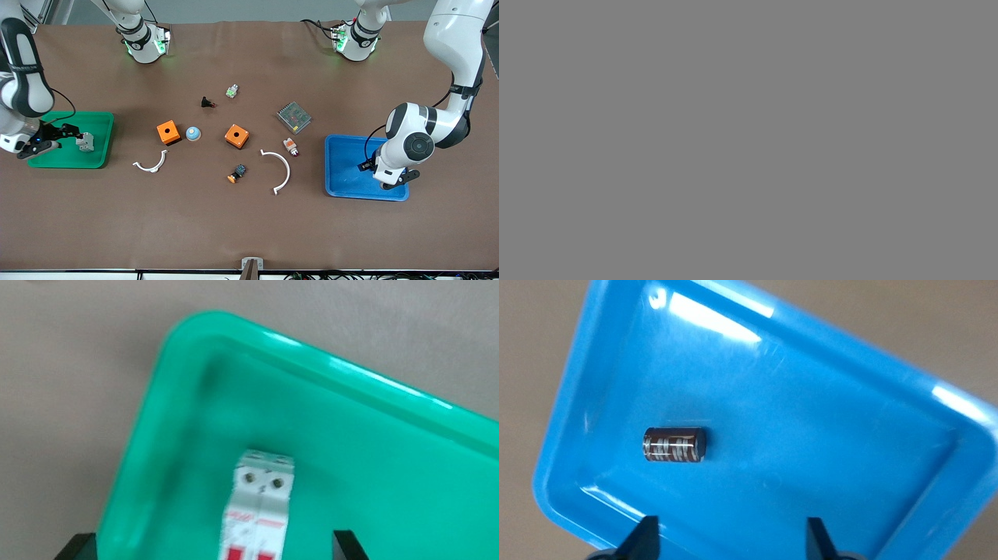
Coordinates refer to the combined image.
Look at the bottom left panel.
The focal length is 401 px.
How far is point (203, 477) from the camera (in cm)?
29.8
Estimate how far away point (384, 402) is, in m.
0.26
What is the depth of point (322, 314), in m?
0.27
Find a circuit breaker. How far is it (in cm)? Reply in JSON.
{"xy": [255, 517], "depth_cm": 22.7}
